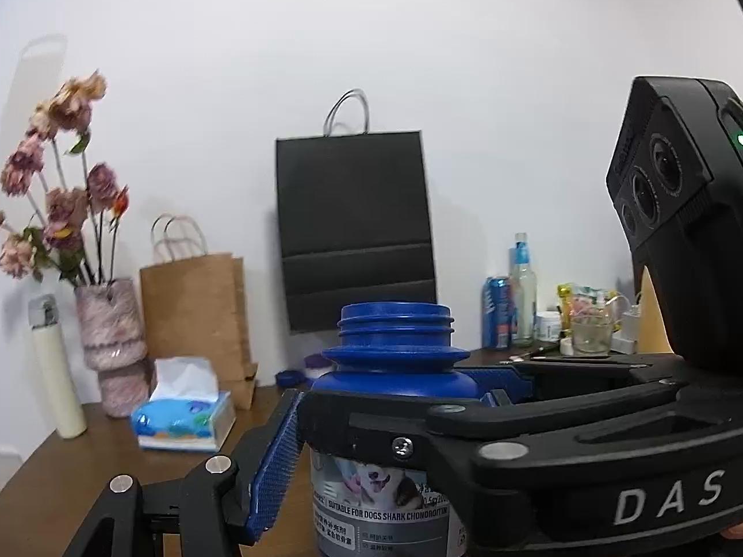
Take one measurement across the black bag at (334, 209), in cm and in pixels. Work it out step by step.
True size ≈ 24.6 cm
Edge pixels: (278, 215), (427, 201)
Size in the image = √((427 − 278)² + (215 − 201)²) = 150 px
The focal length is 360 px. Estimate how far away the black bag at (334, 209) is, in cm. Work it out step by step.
Distance = focal length × true size ÷ size in the image = 360 × 24.6 ÷ 150 = 59.0 cm
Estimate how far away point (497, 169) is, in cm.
75.9
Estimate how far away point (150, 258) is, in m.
0.551
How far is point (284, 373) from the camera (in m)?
0.656
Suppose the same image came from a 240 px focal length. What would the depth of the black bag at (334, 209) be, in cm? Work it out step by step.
Distance = focal length × true size ÷ size in the image = 240 × 24.6 ÷ 150 = 39.4 cm
